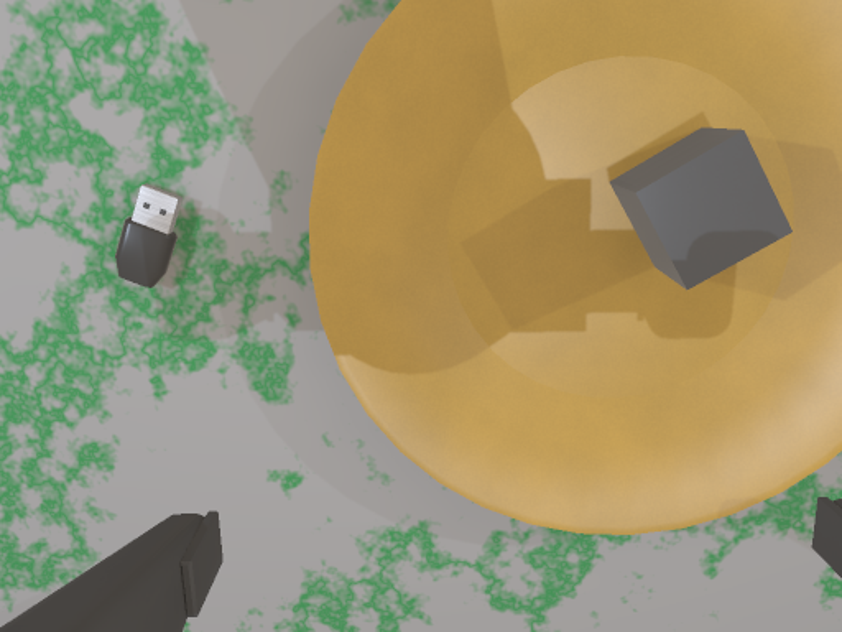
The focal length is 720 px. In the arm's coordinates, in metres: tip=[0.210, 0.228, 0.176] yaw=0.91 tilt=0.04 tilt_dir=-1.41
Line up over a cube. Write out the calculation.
Cube: at (701, 204)
Where the gripper would land: (480, 336)
Offset right in the picture ≈ 0.056 m
Offset up in the picture ≈ 0.045 m
Picture right, in the arm's axes = (cos(yaw), sin(yaw)) = (cos(0.91), sin(0.91)) = (0.614, 0.790)
Picture up, in the arm's axes = (-sin(yaw), cos(yaw)) = (-0.790, 0.614)
Move = offset right * picture right + offset up * picture up = 0.056 * (0.614, 0.790) + 0.045 * (-0.790, 0.614) = (-0.001, 0.072) m
Goal = tip + move = (0.210, 0.228) + (-0.001, 0.072) = (0.209, 0.300) m
Length of the move = sqrt((-0.001)^2 + 0.072^2) = 0.072 m
Lined up to begin with (within 0.02 m)? 0.072 >= 0.02, so no
